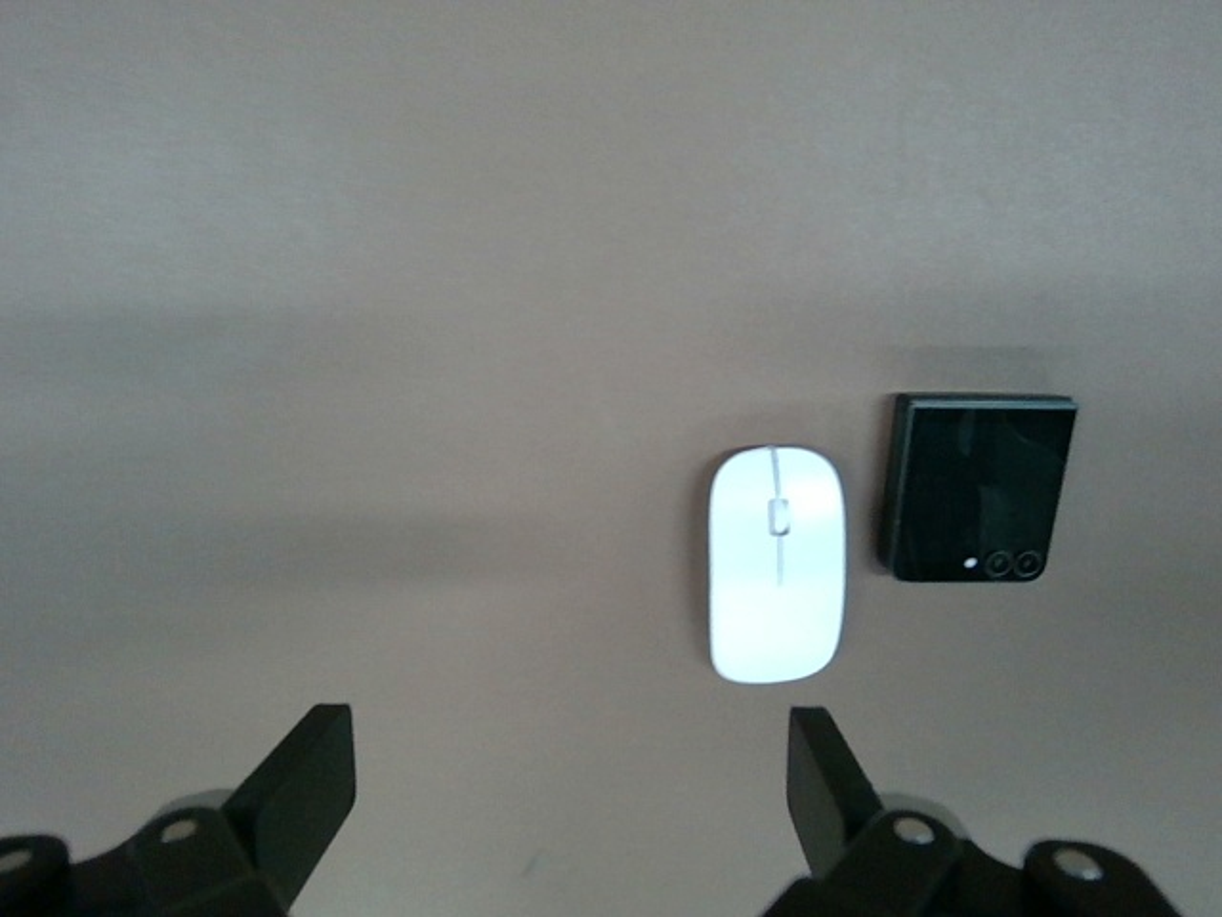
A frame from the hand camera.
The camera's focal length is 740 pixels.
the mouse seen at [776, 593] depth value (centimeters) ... 31.5
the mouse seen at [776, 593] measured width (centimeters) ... 5.8
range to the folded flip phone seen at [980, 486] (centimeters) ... 31.7
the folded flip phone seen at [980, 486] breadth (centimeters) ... 7.6
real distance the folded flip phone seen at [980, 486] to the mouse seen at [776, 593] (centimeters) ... 10.0
